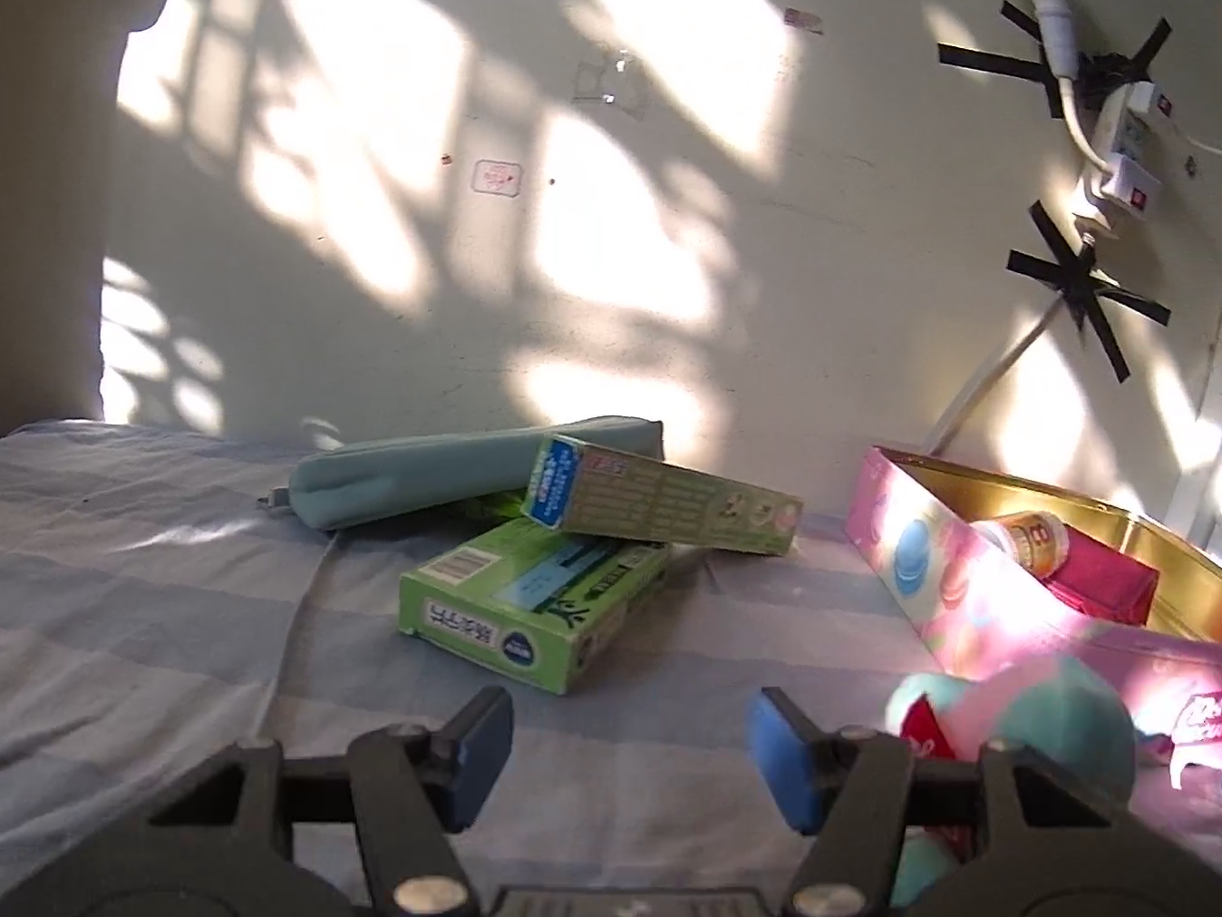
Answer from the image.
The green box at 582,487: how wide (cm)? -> 3.9
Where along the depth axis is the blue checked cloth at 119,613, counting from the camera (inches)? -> 9.3
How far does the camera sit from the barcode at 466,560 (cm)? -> 28.3
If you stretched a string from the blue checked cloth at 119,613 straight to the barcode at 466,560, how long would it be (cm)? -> 16.5
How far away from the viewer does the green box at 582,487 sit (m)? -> 0.297
